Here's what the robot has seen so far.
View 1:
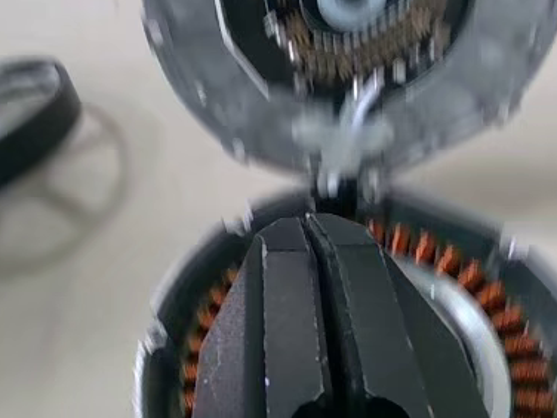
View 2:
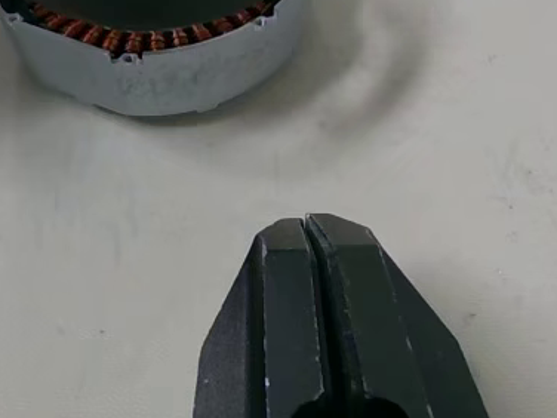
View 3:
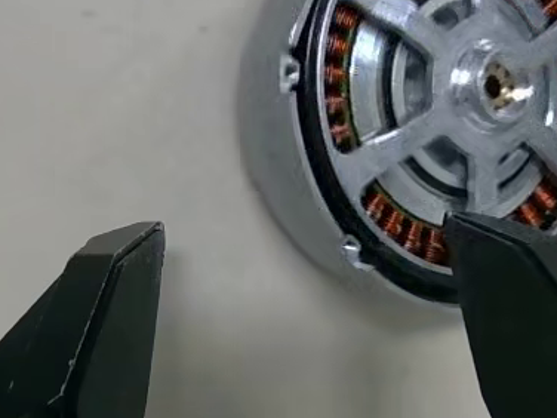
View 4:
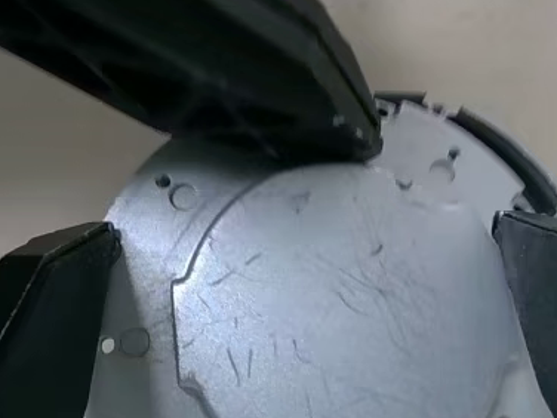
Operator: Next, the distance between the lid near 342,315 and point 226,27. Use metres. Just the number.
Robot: 0.050
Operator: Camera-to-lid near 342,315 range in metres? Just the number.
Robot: 0.097
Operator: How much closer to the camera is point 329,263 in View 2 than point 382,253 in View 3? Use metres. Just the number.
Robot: 0.046
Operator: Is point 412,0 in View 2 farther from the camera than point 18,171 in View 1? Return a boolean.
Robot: True
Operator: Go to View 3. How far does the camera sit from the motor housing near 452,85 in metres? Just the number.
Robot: 0.127
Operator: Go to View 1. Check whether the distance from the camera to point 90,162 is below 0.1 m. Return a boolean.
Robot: False
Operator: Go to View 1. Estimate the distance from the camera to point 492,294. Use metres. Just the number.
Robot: 0.136
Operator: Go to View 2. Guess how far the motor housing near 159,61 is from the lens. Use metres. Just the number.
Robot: 0.141
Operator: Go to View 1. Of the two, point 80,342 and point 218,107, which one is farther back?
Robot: point 80,342
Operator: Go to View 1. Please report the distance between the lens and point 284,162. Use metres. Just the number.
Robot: 0.144
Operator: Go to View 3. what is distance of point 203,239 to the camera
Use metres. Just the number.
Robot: 0.130
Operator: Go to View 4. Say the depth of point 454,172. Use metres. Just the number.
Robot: 0.111
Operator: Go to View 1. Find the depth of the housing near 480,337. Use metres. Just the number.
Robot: 0.130
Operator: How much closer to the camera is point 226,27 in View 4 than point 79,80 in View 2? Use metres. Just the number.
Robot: 0.078
